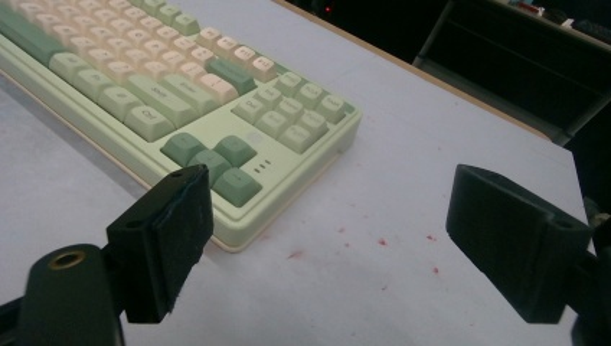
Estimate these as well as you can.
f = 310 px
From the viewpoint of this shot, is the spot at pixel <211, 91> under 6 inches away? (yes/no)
no

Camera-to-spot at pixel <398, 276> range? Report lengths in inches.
7.2

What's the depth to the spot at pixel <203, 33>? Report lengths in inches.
10.1

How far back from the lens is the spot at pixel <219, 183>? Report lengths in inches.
6.3

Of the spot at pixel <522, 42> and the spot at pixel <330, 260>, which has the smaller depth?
spot at pixel <330, 260>

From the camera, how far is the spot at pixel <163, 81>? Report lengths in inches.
8.1

